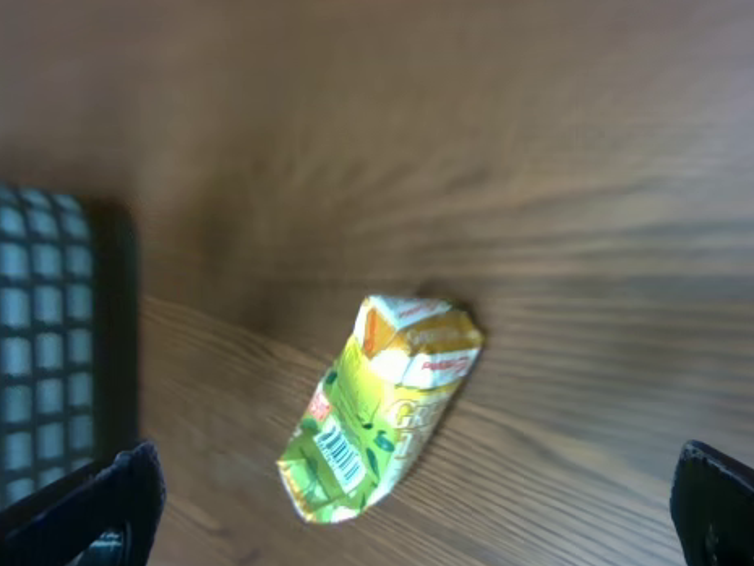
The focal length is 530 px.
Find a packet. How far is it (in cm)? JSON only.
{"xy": [393, 378], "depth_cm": 24.0}
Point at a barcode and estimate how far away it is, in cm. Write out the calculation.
Location: (339, 451)
Opposite edges: (324, 425), (358, 484)
Apparent size = √((358 − 324)² + (484 − 425)²) = 68 px
Physical size ≈ 3.4 cm
Distance = focal length × physical size / apparent size = 530 × 3.4 / 68 = 26.5 cm
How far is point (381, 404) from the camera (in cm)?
24.6
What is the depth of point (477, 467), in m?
0.273
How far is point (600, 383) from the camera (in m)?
0.234
